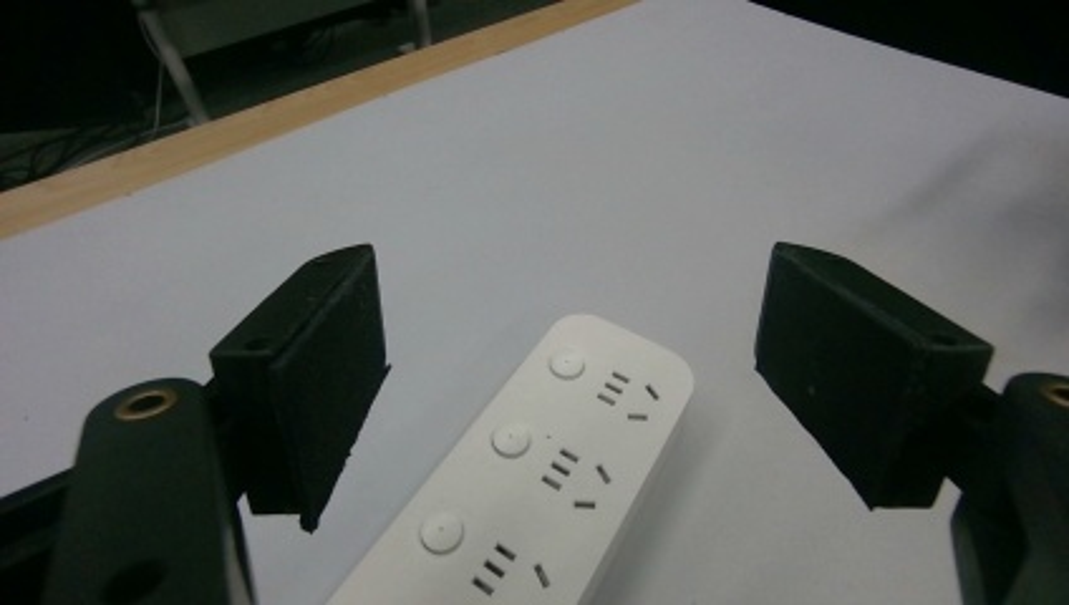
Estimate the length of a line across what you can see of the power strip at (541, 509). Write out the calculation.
True size ≈ 6.9 cm
Edge pixels: (460, 443), (606, 562)
Size in pixels = √((606 − 460)² + (562 − 443)²) = 188 px
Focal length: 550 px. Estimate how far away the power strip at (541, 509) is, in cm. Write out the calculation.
Distance from the camera = focal length × true size ÷ size in pixels = 550 × 6.9 ÷ 188 = 20.2 cm
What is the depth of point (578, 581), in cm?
18.0
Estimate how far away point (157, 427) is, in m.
0.064
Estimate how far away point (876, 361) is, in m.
0.078
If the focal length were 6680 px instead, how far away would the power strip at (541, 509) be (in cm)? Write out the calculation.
Distance from the camera = focal length × true size ÷ size in pixels = 6680 × 6.9 ÷ 188 = 245.2 cm
